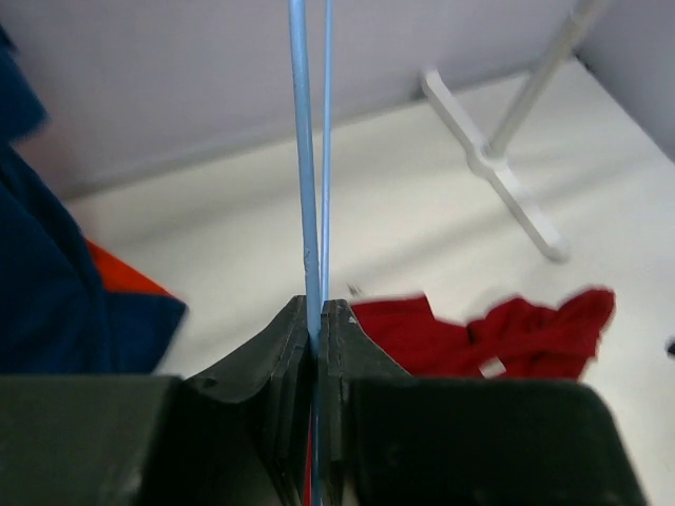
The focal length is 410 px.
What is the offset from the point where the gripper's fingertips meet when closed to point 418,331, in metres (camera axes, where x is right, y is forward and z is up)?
(0.110, 0.357, -0.072)

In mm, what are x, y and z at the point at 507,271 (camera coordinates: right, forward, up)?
(244, 574, -17)

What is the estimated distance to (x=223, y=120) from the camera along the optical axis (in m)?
0.582

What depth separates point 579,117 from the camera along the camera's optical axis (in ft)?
2.372

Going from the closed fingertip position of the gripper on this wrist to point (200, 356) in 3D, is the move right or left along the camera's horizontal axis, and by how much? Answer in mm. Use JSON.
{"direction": "left", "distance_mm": 149}

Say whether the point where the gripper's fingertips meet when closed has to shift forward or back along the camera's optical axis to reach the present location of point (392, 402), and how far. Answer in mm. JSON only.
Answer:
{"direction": "back", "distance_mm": 111}

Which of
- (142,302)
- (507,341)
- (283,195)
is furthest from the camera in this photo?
(283,195)

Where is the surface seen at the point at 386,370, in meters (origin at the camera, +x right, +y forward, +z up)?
(0.011, 0.083, -0.022)

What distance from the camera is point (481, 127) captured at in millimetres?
685

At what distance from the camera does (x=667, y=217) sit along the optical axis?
2.123 feet

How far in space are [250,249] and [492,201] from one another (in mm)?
365

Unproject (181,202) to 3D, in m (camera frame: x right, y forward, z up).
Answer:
(-0.207, 0.563, 0.077)

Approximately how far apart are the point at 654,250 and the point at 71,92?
0.812m

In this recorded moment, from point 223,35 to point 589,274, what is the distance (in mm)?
580

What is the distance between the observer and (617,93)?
0.792 m

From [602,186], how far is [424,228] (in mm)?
323

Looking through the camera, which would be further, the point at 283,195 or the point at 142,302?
the point at 283,195

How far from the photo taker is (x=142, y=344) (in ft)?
1.525

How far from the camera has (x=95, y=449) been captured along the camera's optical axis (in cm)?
3.0

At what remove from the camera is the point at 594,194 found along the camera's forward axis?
0.651 metres

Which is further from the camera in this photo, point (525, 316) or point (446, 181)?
point (446, 181)

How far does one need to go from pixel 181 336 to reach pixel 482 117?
0.584 m

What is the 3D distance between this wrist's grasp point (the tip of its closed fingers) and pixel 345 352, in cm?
5.8

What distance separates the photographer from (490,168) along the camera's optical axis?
2.031 feet

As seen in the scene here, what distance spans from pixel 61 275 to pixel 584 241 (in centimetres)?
69.0

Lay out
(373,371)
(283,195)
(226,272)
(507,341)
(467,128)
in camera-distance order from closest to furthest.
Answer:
(373,371) → (507,341) → (226,272) → (283,195) → (467,128)

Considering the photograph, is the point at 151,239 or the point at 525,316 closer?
the point at 525,316
